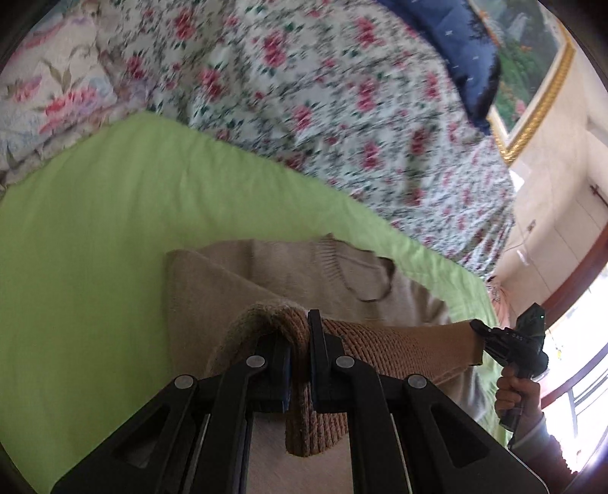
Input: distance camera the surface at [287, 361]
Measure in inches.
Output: Roughly 3.2 in
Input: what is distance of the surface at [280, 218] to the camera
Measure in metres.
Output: Roughly 0.290 m
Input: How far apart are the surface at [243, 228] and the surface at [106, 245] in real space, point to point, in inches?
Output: Roughly 5.7 in
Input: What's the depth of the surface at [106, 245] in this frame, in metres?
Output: Roughly 0.148 m
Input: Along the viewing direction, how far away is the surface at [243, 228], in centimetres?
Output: Roughly 25.0 cm
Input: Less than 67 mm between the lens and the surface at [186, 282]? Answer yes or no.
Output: No
